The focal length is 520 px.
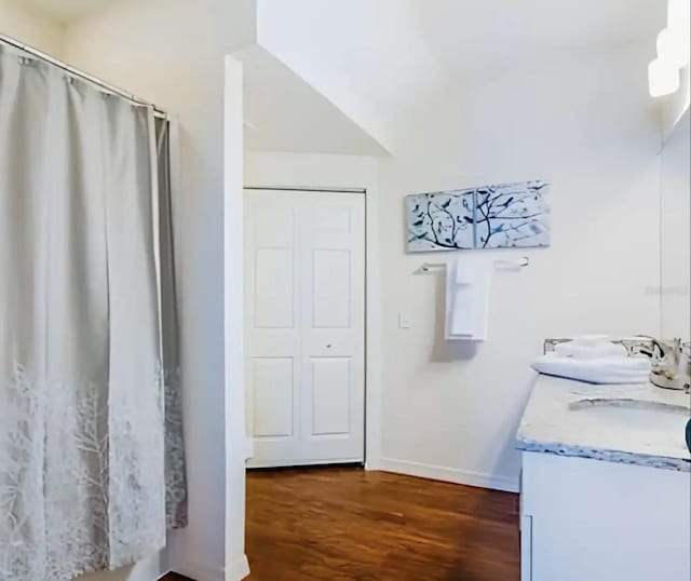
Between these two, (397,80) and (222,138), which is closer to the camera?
(222,138)

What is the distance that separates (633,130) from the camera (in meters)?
2.72

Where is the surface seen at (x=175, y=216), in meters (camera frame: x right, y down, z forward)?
(-0.70, -0.30, 2.14)

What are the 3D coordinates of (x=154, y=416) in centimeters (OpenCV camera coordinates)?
(-71, 47, 195)

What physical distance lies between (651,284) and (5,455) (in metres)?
2.88

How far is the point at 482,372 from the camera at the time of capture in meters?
3.12

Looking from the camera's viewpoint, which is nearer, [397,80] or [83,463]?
[83,463]

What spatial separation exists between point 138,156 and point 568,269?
2259mm

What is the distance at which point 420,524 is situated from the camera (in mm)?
2607

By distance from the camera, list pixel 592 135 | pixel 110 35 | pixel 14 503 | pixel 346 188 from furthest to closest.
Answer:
pixel 346 188 > pixel 592 135 > pixel 110 35 > pixel 14 503

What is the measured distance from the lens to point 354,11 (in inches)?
89.2

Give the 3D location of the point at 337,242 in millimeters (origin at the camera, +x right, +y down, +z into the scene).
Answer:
(-54, -321, 3473)

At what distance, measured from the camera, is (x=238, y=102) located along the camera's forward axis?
2.12 metres

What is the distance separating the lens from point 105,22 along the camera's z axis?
2383 millimetres

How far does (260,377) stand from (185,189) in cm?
164

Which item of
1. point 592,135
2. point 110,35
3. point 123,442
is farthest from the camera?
point 592,135

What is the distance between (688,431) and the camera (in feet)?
3.37

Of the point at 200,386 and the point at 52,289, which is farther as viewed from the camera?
the point at 200,386

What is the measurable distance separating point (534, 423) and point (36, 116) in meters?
1.69

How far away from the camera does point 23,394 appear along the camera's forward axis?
1.54m

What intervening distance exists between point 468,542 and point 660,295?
1.50 meters

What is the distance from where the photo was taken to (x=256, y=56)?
204 centimetres

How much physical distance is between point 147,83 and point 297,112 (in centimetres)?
73
